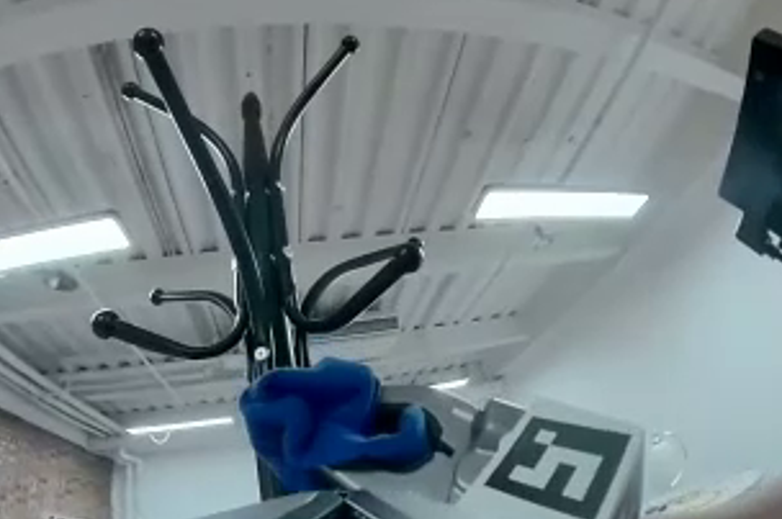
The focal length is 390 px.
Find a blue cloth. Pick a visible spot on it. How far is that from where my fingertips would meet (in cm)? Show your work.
Where the fingertips would meet: pixel (362, 477), depth ≈ 11.0 cm
Blue cloth: pixel (309, 420), depth ≈ 21.4 cm
Ahead = object depth - fingertip depth = 21.4 - 11.0 = 10.4 cm
Right of the fingertips ≈ -2.3 cm
Down from the fingertips ≈ 1.5 cm
Straight-line distance = √(ahead² + right² + down²) = √(10.4² + (-2.3)² + 1.5²) = 10.8 cm
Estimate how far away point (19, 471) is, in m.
2.87
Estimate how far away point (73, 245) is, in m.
1.47
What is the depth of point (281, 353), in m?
0.28
